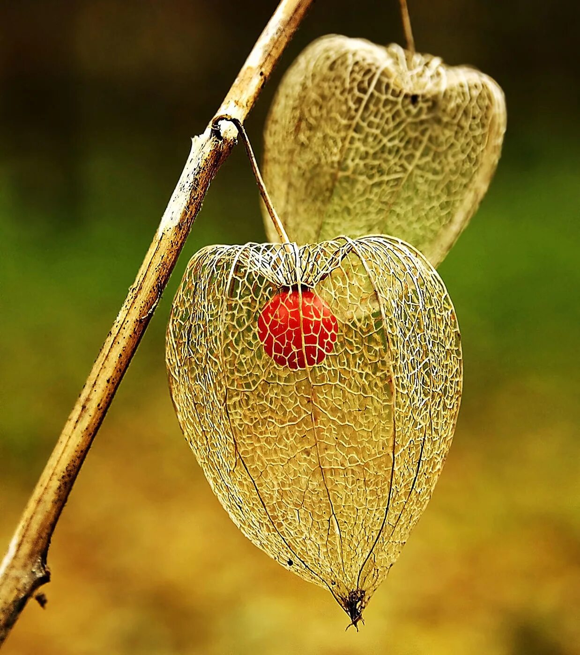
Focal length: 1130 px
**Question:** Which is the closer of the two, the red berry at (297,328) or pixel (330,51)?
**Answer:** The red berry at (297,328) is closest.

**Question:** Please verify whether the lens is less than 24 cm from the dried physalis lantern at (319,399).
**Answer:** yes

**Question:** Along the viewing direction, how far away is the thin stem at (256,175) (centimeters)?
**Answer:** Close to 15.7 cm.

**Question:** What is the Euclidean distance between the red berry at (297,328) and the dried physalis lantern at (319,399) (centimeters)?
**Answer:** About 1.0 cm apart.

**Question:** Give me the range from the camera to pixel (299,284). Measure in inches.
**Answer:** About 6.2 in from the camera.

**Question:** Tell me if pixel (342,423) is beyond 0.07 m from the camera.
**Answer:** yes

